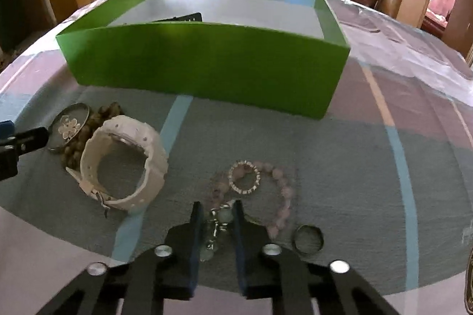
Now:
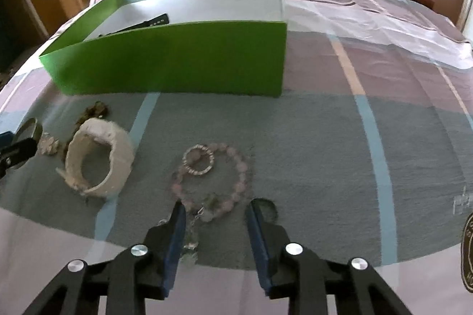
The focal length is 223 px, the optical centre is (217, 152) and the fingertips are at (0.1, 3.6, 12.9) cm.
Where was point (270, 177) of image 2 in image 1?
[315, 203]
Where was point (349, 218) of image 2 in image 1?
[383, 246]
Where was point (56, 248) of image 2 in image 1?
[62, 262]
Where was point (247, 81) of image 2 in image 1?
[294, 99]
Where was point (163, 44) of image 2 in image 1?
[200, 44]
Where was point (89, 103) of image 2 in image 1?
[106, 99]
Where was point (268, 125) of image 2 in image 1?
[312, 149]
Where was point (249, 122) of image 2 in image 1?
[293, 143]
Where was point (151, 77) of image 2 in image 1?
[183, 78]
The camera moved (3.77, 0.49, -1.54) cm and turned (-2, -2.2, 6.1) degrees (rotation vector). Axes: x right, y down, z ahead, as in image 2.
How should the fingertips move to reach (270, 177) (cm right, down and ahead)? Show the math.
Match in image 1: (315, 203)
Lens distortion: too large to triangulate
Depth by eye ≈ 15.2 cm
Right of the camera = (x − centre x) × depth / focal length = (270 − 217) × 15.2 / 223 = 3.6 cm
Down from the camera = (y − centre y) × depth / focal length = (177 − 152) × 15.2 / 223 = 1.7 cm
From the fingertips = (right, down, depth) − fingertips = (3.6, 1.7, 15.2) − (0.1, 3.6, 12.9) = (3.5, -1.9, 2.3) cm
Would closing now pinch that exact spot? no
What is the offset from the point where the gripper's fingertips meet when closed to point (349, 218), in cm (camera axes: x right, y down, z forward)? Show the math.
Match in image 1: (383, 246)
Lens distortion: too large to triangulate
Depth by eye ≈ 12.7 cm
Right of the camera ≈ 9.0 cm
Down from the camera ≈ 4.5 cm
From the fingertips = (right, down, depth) − fingertips = (9.0, 4.5, 12.7) − (0.1, 3.6, 12.9) = (8.9, 0.9, -0.2) cm
Would closing now pinch that exact spot? no
